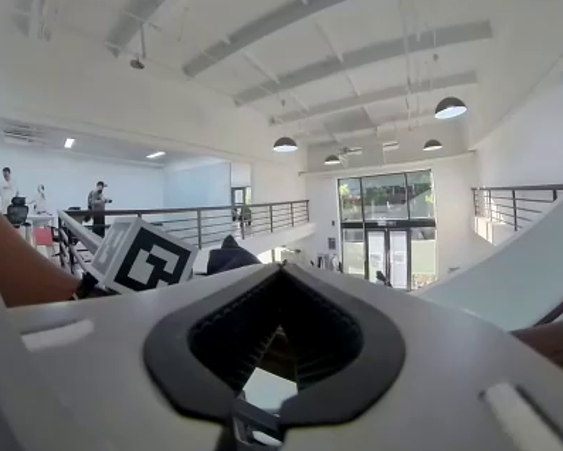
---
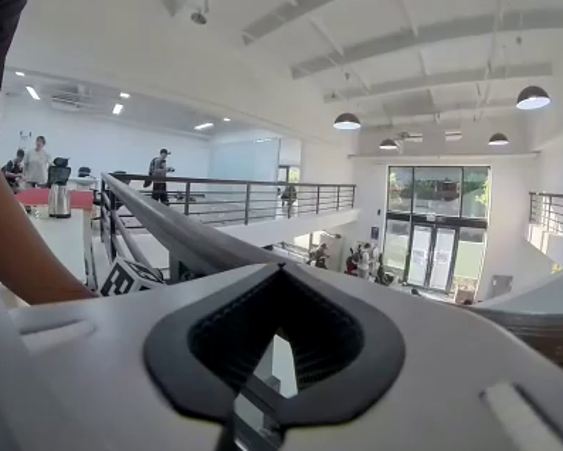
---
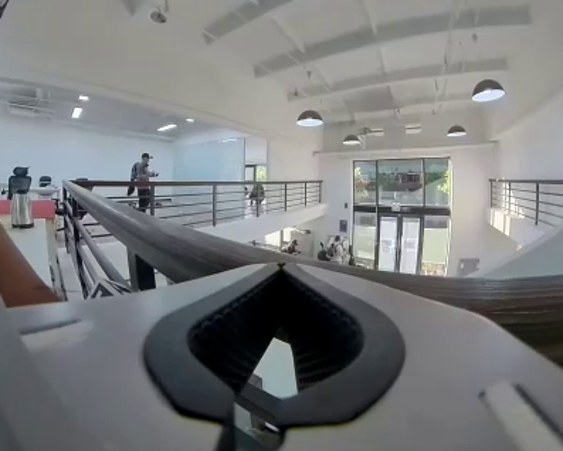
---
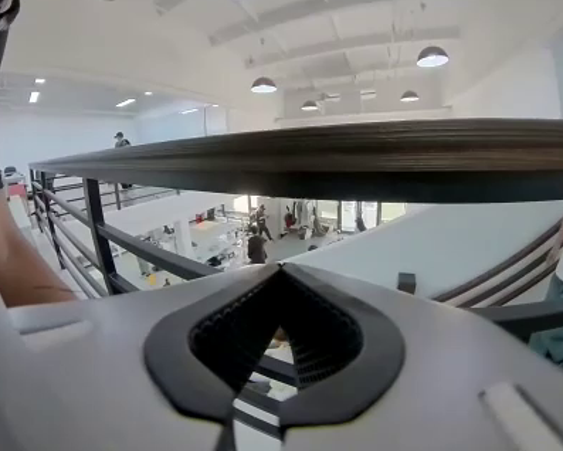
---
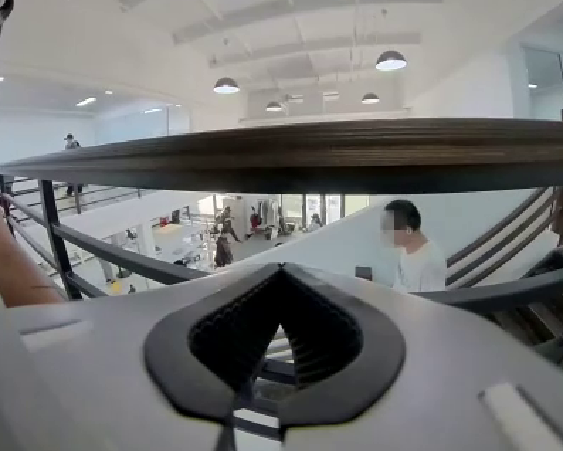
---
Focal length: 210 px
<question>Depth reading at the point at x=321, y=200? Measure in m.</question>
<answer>Approximately 6.36 m.</answer>
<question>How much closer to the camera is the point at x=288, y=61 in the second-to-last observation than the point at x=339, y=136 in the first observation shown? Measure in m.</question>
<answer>1.68 m.</answer>
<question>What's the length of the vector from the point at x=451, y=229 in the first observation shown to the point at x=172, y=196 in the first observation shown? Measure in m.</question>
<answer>Approximately 7.35 m.</answer>
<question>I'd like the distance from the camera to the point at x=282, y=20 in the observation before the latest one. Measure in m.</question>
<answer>Approximately 2.18 m.</answer>
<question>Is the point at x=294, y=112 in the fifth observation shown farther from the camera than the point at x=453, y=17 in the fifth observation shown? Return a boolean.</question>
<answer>True</answer>
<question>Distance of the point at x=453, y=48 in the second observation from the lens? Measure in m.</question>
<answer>Approximately 1.78 m.</answer>
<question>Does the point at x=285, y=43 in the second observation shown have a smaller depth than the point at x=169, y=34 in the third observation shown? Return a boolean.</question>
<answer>False</answer>
